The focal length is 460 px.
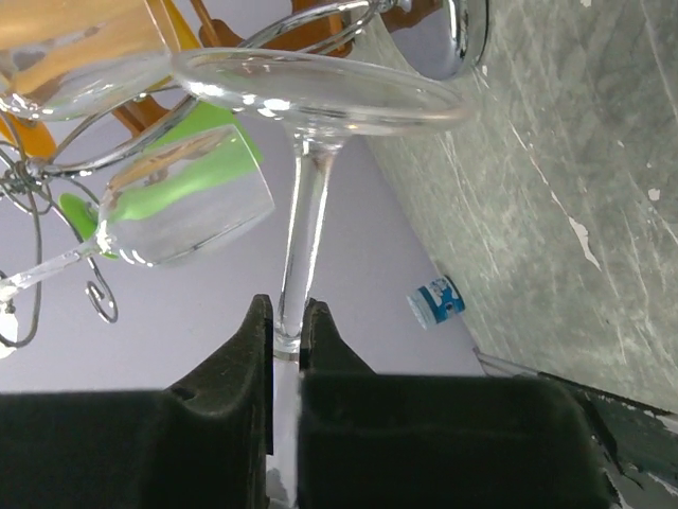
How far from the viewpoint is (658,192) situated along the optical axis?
0.724ft

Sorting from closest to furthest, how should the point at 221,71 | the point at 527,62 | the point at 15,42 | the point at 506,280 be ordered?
the point at 221,71 → the point at 15,42 → the point at 527,62 → the point at 506,280

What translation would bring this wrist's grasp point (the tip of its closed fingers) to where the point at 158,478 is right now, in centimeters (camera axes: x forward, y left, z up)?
(-11.6, 0.0, 0.2)

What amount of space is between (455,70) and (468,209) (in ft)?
0.612

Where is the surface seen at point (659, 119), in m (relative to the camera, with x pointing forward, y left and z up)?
(0.199, -0.135, 0.057)

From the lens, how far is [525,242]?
39.1cm

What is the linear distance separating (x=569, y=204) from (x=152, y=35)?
0.259m

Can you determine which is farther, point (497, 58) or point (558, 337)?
point (558, 337)

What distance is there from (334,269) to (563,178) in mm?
574

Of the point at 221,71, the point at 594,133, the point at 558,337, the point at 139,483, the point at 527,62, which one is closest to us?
the point at 139,483

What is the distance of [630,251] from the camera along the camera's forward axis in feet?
0.861

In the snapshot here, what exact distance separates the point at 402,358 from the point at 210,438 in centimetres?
79.6

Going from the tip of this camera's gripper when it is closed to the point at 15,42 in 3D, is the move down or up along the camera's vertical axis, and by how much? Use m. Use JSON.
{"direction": "up", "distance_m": 0.110}

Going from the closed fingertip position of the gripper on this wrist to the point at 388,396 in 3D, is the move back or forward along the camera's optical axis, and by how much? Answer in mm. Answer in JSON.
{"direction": "back", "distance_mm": 115}

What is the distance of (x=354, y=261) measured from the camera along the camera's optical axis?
83.9 cm

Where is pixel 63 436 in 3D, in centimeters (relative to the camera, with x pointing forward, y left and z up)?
(3.1, 1.9, -1.3)

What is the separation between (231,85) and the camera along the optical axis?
10.3cm

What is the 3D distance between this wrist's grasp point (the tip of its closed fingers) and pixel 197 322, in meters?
0.747

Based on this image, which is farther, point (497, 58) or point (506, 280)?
point (506, 280)

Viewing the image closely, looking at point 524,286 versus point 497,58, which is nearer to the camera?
point 497,58

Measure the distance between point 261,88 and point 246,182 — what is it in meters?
0.149

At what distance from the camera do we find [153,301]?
33.55 inches

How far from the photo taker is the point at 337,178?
85.9 cm

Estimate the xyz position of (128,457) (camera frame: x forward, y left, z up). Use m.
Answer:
(0.030, 0.014, -0.014)

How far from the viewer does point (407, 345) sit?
817mm

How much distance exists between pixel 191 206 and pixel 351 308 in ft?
1.999

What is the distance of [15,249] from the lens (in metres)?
0.886
